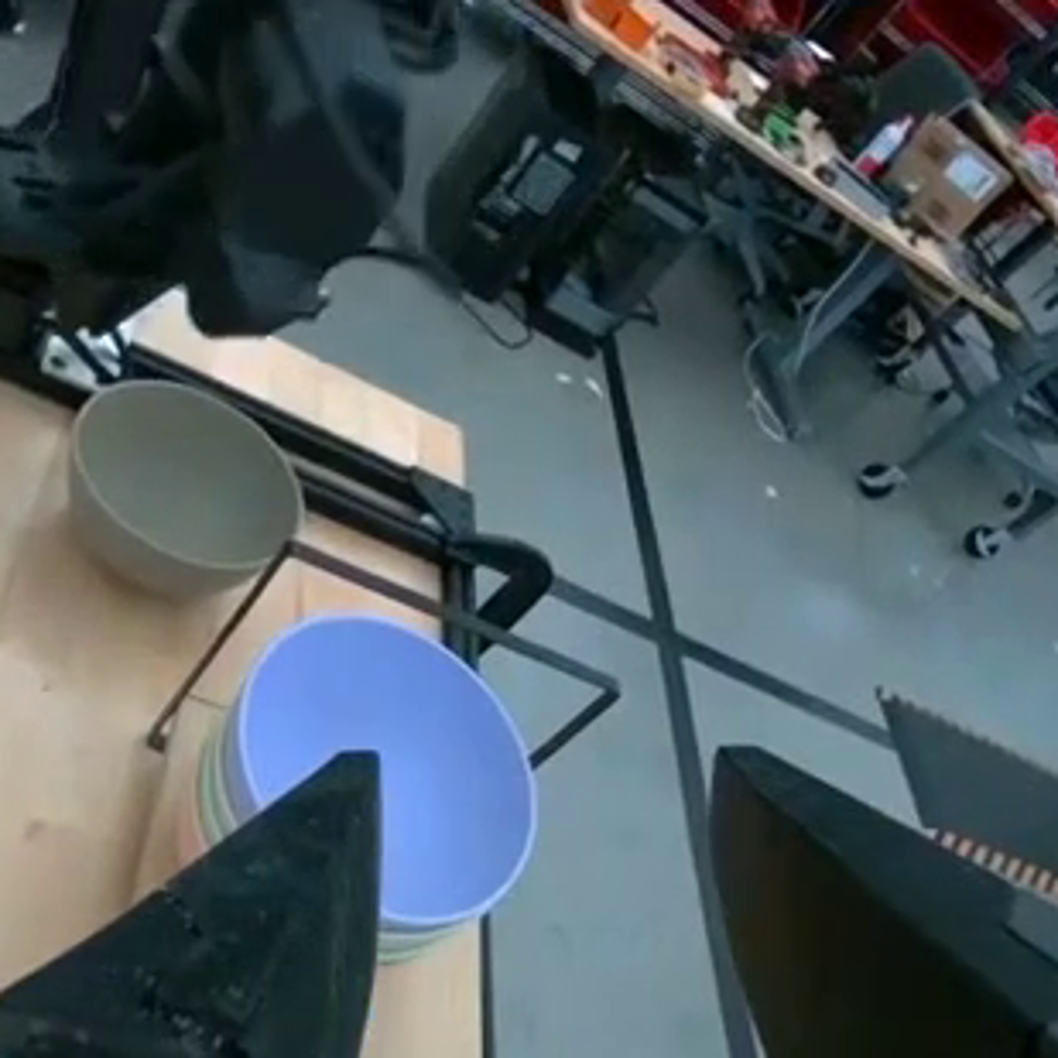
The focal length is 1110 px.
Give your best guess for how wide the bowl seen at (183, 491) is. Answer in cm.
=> 14
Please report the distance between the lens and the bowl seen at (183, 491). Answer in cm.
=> 73
